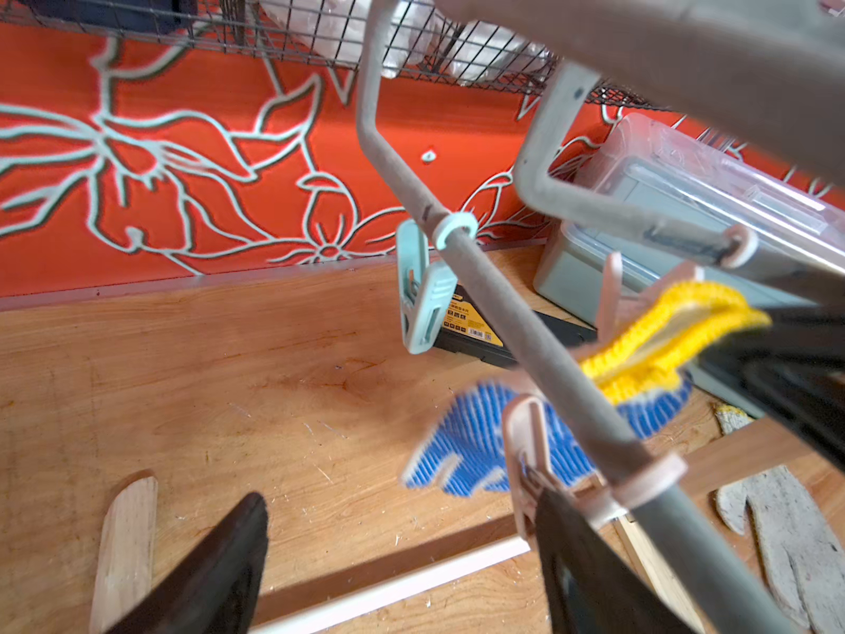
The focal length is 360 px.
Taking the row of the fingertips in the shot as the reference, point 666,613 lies below it.
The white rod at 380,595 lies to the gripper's left.
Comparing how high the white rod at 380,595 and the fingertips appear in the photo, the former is lower.
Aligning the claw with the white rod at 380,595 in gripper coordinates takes 14 millimeters to the left and 221 millimeters down.
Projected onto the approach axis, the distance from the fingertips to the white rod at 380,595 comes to 88 millimeters.
